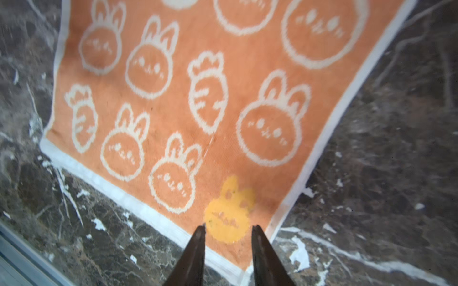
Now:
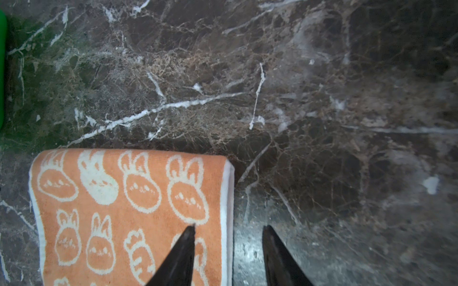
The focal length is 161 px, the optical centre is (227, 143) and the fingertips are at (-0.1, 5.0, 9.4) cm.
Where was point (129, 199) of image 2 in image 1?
[216, 8]
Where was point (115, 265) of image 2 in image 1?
[167, 90]
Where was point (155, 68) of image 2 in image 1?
out of view
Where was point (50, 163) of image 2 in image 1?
out of view
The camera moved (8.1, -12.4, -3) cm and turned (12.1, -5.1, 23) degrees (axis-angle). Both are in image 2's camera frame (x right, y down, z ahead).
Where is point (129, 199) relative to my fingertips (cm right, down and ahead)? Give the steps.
Same point in image 1: (216, 8)
Lens distortion: small
With the camera's turn undone = (216, 8) rotated by (-12.1, 5.1, -23) degrees = (192, 68)
Disparity in y = 68 - 199 = -131 px
Pixels from centre = 68 - 143 = -75 px
Depth = (focal length · move down - pixels from centre · move ahead) / disparity = (161 · (-12.4) - (-75) · (-3)) / (-131) = (-1996.4 - 225) / (-131) = -2221.4 / (-131) = 17.0 cm
Right of the camera ≈ -10.5 cm
Down from the camera ≈ 5.5 cm
From the fingertips = (right, down, depth) - fingertips = (-10.5, 5.5, 17.0) - (-0.1, 5.0, 9.4) = (-10.4, 0.5, 7.6) cm
Would closing now pinch that exact spot? no
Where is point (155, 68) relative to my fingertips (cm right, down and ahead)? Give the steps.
Same point in image 1: out of view, so can't triangulate
Estimated depth ≈ 17.6 cm
Right of the camera ≈ -8.0 cm
Down from the camera ≈ -7.6 cm
From the fingertips = (right, down, depth) - fingertips = (-8.0, -7.6, 17.6) - (-0.1, 5.0, 9.4) = (-7.9, -12.6, 8.2) cm
Would closing now pinch that exact spot? no
